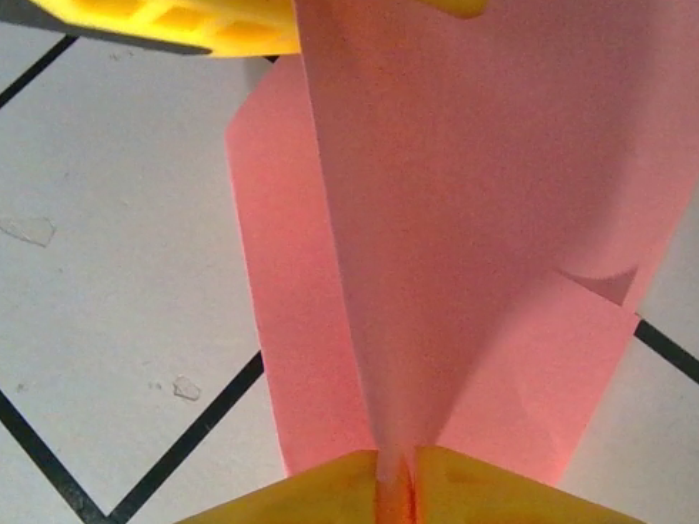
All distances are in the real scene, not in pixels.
Question: need distance pixel (287, 464) to pixel (391, 197)
Answer: 59 mm

Question: how far away is pixel (287, 464) from the camera in this shot
Answer: 112 mm

Question: Camera distance of pixel (592, 262)?
Answer: 113 mm

Question: Please tell me the depth of pixel (180, 169) as seen from the camera.
Answer: 136 mm

Question: From the camera, how far is pixel (39, 483)?
Answer: 119 mm

Question: Pixel (391, 197) — depth?
Answer: 121 mm

